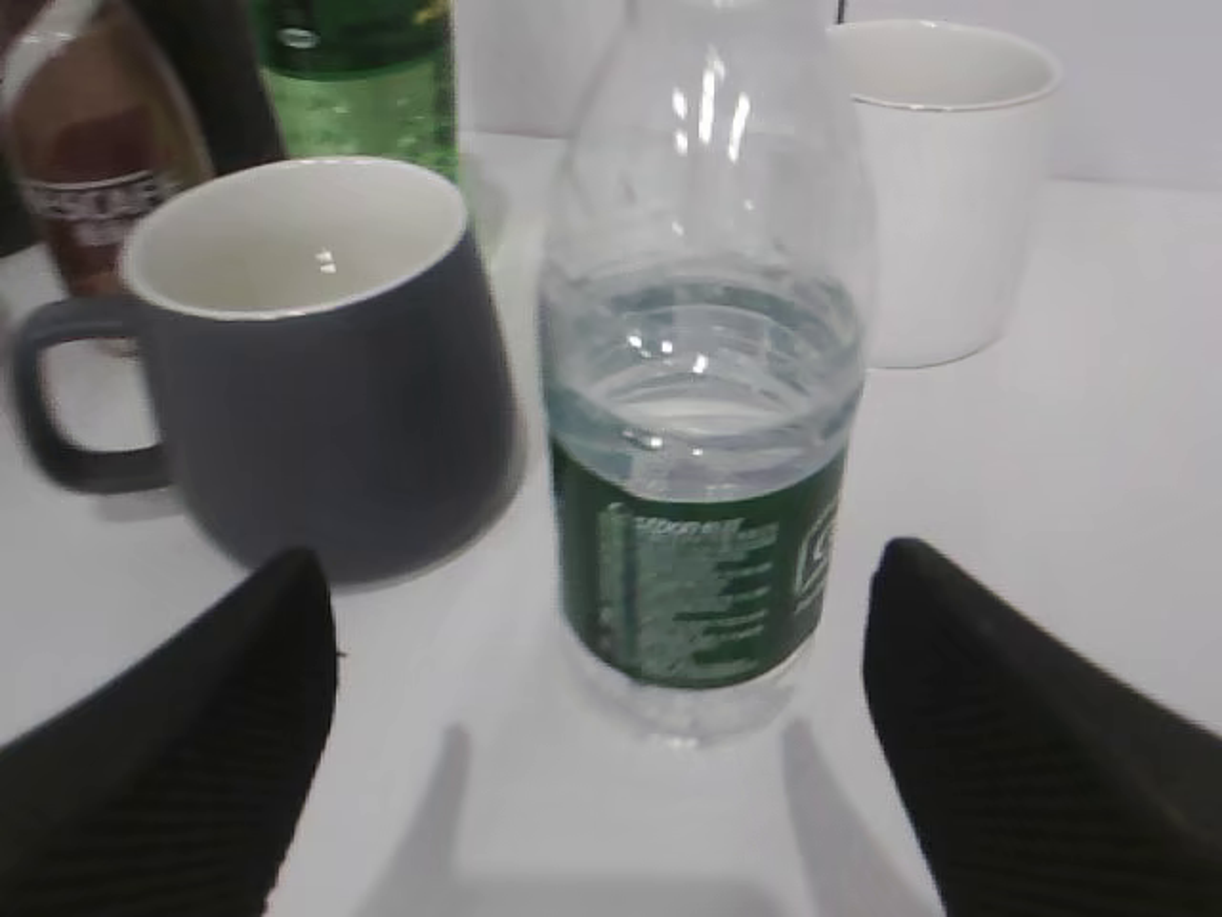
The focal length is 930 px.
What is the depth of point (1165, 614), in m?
0.224
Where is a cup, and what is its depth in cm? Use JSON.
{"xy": [308, 310], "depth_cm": 19.0}
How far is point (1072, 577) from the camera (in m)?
0.233
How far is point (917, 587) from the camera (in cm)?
10.3
